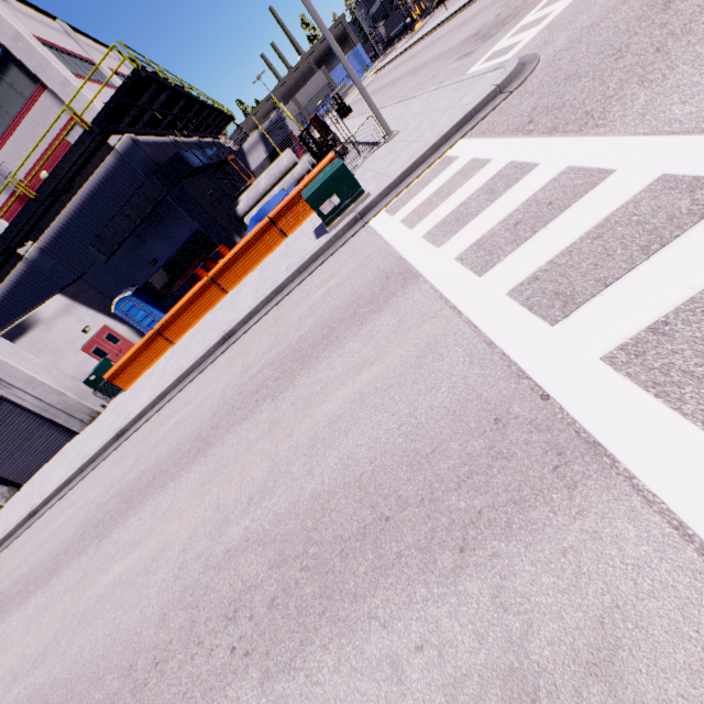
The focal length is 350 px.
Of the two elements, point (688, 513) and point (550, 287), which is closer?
point (688, 513)

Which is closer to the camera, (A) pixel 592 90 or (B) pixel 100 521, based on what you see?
(A) pixel 592 90

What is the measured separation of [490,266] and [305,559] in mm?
3933

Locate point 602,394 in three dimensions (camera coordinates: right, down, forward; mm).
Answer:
(1843, 312, 2592)

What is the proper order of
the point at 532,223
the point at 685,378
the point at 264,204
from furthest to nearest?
the point at 264,204 → the point at 532,223 → the point at 685,378

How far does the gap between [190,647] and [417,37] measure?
51.1 metres

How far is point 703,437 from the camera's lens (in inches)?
81.4

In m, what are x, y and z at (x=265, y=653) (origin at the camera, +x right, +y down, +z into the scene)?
(-0.75, 2.62, 3.05)

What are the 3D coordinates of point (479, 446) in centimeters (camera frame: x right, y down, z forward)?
(108, 80, 298)

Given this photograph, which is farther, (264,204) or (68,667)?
(264,204)

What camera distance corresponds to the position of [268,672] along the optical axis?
292 cm

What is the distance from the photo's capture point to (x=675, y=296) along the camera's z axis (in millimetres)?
2691

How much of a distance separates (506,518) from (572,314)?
75.4 inches

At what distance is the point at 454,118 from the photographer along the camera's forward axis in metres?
8.77

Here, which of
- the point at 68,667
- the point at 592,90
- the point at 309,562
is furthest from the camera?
the point at 592,90

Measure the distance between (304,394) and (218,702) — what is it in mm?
3431

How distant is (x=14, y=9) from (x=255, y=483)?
2601 centimetres

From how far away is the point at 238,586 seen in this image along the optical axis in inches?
149

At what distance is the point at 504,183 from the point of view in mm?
5582

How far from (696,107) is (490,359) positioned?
3.65 metres

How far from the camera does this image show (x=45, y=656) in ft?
18.4

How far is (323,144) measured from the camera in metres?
17.2

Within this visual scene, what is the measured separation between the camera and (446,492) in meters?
2.91
